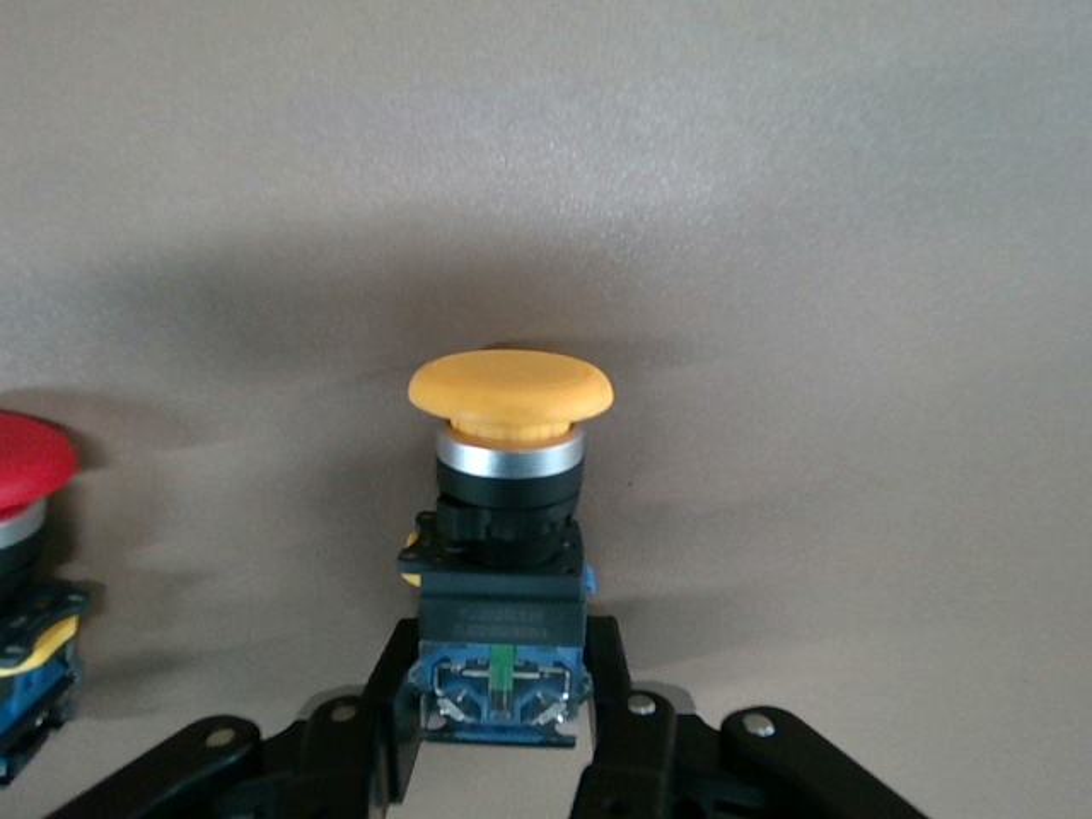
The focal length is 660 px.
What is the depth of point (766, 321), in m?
0.15
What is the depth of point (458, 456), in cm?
12.6
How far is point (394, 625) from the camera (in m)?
0.16
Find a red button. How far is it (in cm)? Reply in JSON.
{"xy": [36, 451], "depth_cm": 13.2}
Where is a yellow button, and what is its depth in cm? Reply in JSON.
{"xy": [502, 396], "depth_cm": 12.3}
